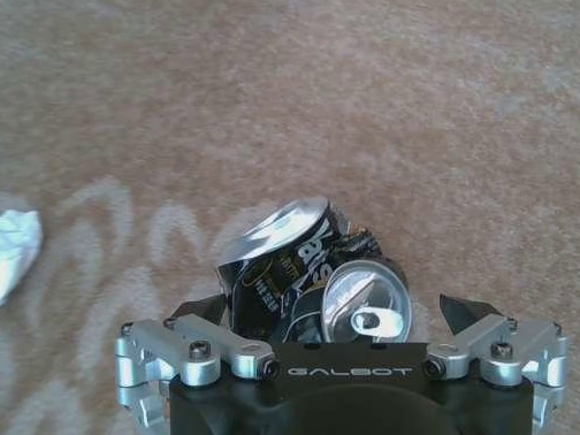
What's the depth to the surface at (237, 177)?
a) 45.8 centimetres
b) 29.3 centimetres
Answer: b) 29.3 centimetres
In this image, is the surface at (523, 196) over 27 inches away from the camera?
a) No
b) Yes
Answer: a) No
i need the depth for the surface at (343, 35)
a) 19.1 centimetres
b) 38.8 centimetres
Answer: b) 38.8 centimetres
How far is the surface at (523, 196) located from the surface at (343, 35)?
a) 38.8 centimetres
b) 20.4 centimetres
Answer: b) 20.4 centimetres
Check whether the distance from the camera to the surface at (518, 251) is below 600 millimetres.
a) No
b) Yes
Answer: b) Yes
